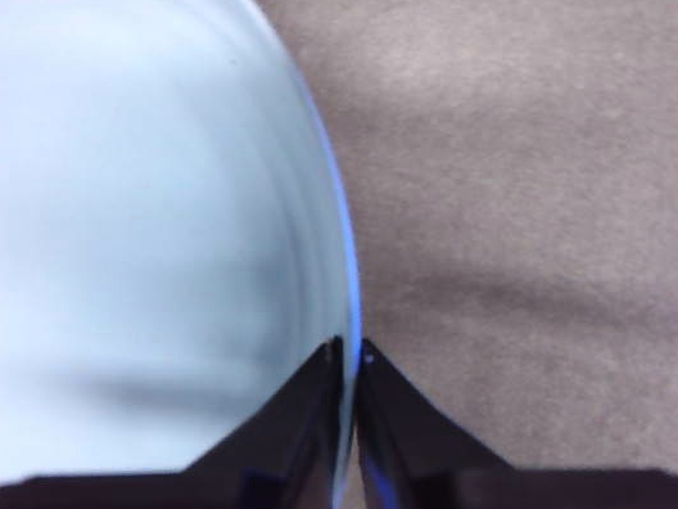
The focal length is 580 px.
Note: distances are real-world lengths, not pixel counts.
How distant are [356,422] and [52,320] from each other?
0.382ft

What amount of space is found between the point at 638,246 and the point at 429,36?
0.134 m

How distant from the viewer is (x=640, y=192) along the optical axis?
22.6 cm

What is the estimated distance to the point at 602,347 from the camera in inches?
9.11

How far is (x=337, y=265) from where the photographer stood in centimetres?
15.6

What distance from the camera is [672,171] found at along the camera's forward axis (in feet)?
0.725

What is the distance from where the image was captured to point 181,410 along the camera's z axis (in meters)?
0.177

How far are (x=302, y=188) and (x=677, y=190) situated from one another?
5.88 inches

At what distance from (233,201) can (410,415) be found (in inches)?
3.88

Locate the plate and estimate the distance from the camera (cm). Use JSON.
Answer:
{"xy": [118, 190], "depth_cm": 18.0}

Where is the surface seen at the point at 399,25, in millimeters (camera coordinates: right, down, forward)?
(30, -113, 285)

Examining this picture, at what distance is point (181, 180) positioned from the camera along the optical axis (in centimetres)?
17.6

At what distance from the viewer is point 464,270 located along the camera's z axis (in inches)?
10.30

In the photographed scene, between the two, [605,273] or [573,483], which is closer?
[573,483]

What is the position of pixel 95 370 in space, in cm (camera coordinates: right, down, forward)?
(-7.6, 3.6, 18.5)

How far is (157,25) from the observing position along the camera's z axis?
17.2 centimetres

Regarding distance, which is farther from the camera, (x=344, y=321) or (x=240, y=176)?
(x=240, y=176)

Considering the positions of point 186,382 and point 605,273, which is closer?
point 186,382
